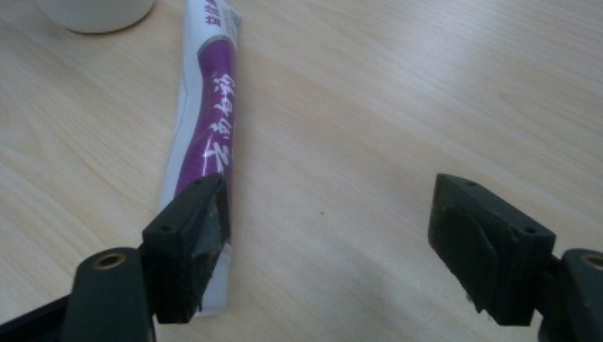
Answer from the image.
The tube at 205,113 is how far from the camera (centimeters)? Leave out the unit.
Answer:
14.0
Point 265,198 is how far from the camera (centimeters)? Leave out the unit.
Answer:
15.1
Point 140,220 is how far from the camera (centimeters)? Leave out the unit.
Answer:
14.4
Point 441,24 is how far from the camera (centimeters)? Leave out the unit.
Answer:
22.5
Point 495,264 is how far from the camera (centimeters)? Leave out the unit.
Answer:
7.0
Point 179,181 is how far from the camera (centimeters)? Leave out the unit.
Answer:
12.3
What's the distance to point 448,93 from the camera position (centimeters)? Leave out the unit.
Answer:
19.1
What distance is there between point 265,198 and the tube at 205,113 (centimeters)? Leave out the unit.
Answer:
4.9
